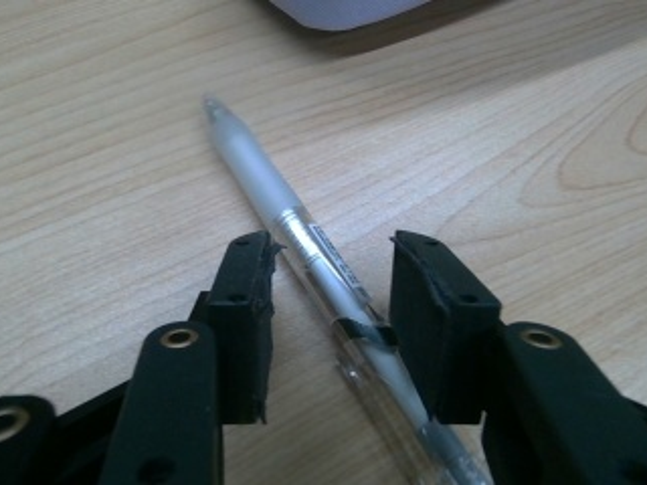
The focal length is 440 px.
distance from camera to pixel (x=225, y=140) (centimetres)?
The camera is 12.9 cm from pixel (x=225, y=140).
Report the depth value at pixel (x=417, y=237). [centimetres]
Approximately 9.2 cm.
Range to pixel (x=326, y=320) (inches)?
It's about 4.1 in away.
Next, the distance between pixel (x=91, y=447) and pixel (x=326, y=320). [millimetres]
Somewhere around 56 mm.
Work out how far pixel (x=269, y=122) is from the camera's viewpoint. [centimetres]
The depth is 14.4 cm.
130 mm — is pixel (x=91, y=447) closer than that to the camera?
Yes.
